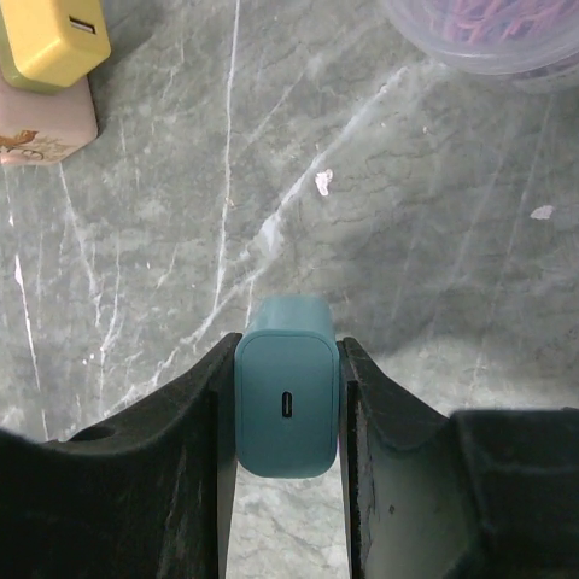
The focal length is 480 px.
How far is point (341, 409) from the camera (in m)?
0.12
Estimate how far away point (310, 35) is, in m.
0.17
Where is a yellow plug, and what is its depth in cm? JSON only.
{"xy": [52, 42], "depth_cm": 18.9}
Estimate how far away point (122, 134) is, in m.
0.24
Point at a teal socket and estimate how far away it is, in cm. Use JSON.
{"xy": [287, 358], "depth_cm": 12.1}
